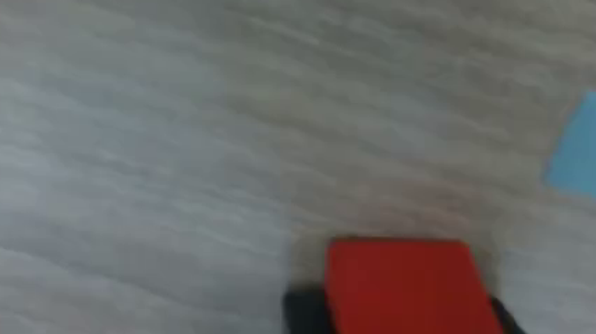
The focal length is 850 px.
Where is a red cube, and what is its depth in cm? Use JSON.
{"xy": [414, 319], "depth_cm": 13.4}
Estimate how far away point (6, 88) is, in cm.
15.1
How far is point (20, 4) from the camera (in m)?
0.143
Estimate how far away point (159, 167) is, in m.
0.154
